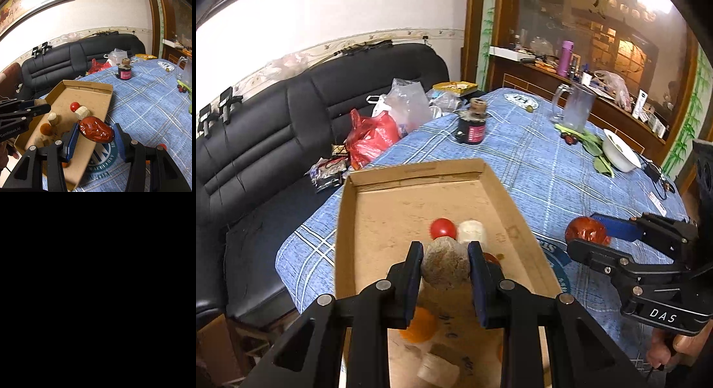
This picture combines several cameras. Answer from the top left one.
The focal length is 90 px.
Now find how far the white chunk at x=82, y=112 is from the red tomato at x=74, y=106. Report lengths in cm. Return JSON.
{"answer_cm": 3.5}

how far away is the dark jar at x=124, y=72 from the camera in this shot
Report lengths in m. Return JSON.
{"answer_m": 0.345}

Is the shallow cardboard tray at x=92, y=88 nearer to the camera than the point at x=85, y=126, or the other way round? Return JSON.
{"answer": "point at x=85, y=126"}

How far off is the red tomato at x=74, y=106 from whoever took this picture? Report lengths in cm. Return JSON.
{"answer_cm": 24.6}

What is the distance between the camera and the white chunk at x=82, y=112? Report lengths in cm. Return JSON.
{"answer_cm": 22.4}

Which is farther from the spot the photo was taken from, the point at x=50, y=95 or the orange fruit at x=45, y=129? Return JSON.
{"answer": "point at x=50, y=95"}

